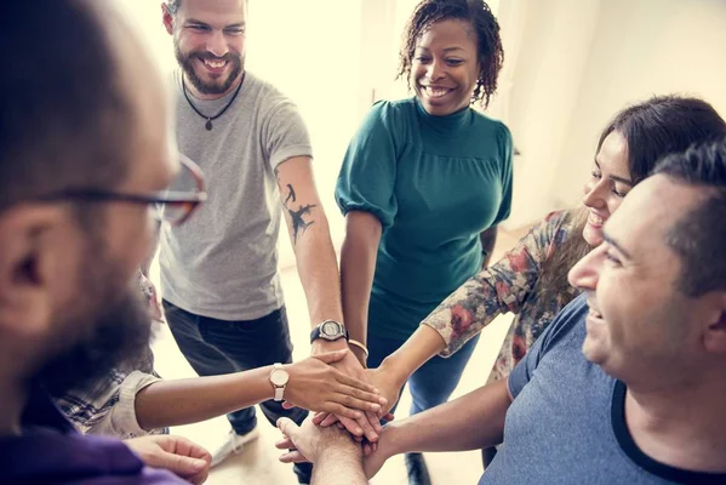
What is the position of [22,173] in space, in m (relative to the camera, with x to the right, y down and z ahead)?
(-0.28, -0.06, 0.41)

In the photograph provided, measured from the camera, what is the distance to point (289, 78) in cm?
248

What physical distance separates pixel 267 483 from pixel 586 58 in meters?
3.07

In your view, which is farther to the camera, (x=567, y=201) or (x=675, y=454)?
(x=567, y=201)

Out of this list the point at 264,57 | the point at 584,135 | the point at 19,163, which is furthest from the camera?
the point at 584,135

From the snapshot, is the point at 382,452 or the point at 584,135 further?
the point at 584,135

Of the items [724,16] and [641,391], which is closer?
[641,391]

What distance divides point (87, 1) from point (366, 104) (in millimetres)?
2336

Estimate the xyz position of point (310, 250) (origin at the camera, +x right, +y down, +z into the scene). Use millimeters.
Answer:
(-137, 21, 1291)

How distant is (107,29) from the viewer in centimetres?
44

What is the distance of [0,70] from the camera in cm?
39

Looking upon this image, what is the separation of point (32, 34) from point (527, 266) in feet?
3.44

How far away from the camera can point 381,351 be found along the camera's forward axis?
62.7 inches

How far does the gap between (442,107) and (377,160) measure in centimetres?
28

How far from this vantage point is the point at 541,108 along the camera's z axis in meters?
3.21

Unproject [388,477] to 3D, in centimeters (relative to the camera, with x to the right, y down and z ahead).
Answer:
(10, 94, 196)

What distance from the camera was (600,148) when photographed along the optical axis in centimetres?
110

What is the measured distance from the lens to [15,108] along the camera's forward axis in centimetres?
39

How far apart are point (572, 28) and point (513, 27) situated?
1.56ft

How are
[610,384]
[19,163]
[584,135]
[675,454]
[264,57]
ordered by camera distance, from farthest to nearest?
[584,135] → [264,57] → [610,384] → [675,454] → [19,163]

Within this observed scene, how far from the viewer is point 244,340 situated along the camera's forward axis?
1525 millimetres

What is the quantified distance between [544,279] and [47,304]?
1004mm

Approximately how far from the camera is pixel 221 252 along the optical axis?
141 cm
